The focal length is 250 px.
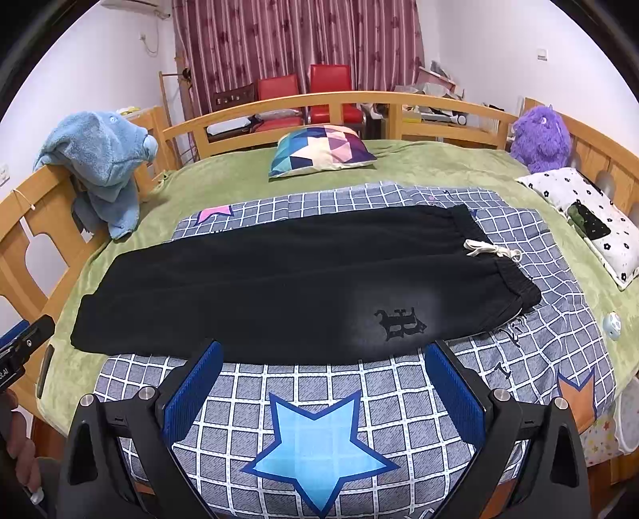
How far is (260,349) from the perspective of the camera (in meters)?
0.317

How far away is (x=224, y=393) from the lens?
27.8 centimetres

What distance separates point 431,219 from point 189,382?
0.533 m

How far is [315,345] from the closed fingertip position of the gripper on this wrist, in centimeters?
19.7

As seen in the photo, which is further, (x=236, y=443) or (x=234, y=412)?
(x=234, y=412)

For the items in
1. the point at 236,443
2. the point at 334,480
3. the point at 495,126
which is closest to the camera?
the point at 334,480

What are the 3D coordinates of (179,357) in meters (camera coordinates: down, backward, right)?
(0.131, -0.317, -0.224)

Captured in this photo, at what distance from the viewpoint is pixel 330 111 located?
907mm

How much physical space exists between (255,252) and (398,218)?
309 mm

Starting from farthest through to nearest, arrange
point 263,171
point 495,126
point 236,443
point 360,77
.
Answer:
point 360,77
point 495,126
point 263,171
point 236,443

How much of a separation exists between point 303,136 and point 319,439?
2.941ft

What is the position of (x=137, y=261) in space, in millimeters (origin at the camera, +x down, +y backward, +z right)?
(-28, -492, -469)

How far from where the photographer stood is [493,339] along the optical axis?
0.979ft

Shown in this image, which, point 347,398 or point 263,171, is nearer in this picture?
point 347,398

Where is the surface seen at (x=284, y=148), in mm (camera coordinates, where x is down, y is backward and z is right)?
(-440, -786, -139)

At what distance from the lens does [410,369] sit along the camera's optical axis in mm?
289

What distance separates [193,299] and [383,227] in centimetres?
39.0

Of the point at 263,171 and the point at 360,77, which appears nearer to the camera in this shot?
the point at 263,171

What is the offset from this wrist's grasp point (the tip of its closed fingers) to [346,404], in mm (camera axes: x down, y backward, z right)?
(120, -135, 25)

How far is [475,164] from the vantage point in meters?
0.834

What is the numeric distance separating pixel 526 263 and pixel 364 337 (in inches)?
16.01

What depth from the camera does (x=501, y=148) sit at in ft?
3.198

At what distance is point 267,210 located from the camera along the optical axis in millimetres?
601

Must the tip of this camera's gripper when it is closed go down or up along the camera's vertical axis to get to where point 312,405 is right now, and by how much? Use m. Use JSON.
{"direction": "down", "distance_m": 0.123}

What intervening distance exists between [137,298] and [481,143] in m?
1.538

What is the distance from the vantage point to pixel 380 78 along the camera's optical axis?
1.753 metres

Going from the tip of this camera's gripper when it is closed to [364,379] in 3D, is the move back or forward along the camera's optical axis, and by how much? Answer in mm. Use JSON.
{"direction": "forward", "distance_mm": 158}
